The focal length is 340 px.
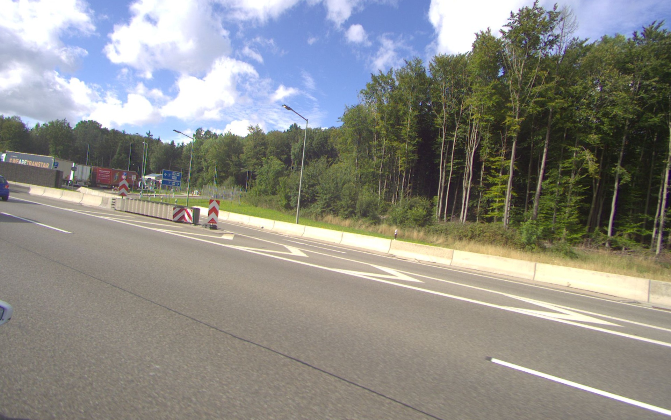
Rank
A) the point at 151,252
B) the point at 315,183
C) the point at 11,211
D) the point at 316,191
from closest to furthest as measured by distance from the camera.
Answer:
the point at 151,252, the point at 11,211, the point at 316,191, the point at 315,183

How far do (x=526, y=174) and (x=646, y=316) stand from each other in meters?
58.0

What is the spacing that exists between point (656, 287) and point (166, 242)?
1676 centimetres

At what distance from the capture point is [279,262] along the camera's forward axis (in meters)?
10.1

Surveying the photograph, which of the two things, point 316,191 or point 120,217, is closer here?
point 120,217

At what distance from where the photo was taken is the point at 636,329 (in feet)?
24.2

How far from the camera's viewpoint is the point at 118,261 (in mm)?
7360

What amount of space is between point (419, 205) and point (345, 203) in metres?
8.83

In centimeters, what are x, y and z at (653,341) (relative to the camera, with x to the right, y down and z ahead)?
(582, 217, 636)

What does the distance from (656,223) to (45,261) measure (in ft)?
201

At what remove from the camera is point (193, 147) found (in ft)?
128

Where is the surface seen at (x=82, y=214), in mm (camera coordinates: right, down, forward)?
(-13409, -278, 18147)

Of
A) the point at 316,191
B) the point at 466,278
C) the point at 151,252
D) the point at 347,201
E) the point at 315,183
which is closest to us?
the point at 151,252

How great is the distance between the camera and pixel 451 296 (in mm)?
8393

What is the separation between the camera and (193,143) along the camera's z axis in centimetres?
3910

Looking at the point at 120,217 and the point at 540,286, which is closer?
the point at 540,286

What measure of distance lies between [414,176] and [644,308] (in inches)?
2495

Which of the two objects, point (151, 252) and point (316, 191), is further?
point (316, 191)

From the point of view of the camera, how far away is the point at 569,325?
6881 millimetres

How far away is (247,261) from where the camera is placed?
378 inches

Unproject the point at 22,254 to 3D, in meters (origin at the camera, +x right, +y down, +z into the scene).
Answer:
(-6.18, 0.66, 6.77)

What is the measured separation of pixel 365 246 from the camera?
65.1 ft

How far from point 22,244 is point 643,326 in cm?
1411
